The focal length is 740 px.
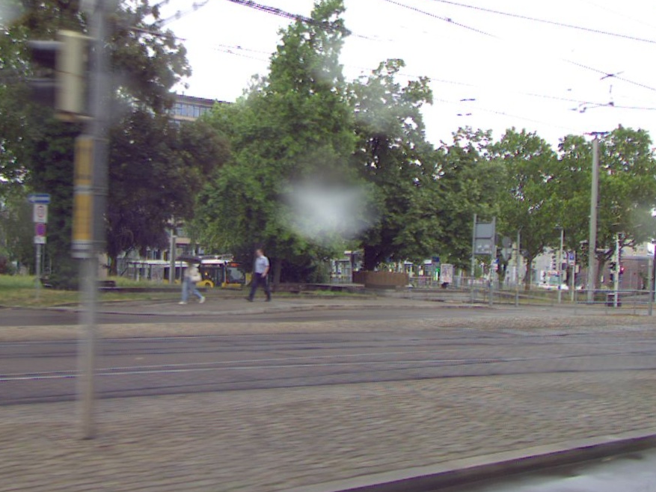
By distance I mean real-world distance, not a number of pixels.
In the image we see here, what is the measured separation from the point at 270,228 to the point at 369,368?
75.9 ft

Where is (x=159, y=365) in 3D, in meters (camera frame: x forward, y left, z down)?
(8.57, 2.00, 1.37)

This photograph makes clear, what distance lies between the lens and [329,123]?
116ft

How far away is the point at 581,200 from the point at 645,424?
6184cm

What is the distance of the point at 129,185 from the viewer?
32038 mm

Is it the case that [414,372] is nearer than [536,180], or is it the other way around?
[414,372]

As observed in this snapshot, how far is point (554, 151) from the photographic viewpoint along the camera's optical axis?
7084cm

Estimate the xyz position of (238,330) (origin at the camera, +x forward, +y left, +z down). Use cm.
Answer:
(1396, 172, 155)

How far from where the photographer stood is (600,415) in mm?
6941

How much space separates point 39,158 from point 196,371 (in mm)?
21121

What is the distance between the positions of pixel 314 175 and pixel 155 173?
26.4 feet

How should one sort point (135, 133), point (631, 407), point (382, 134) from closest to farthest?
point (631, 407)
point (135, 133)
point (382, 134)

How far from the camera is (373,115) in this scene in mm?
45594

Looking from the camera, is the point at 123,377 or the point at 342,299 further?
the point at 342,299

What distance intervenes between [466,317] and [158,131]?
13.9 meters

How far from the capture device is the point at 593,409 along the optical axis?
7145mm

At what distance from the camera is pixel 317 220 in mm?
34171

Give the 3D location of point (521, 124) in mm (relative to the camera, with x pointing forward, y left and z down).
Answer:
(77755, -18506, -11431)

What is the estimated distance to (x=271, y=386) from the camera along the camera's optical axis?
24.1 feet

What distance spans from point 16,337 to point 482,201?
38.3m

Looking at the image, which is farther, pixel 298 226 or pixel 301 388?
pixel 298 226

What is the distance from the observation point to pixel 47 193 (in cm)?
2287

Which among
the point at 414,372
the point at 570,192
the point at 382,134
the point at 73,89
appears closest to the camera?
the point at 73,89
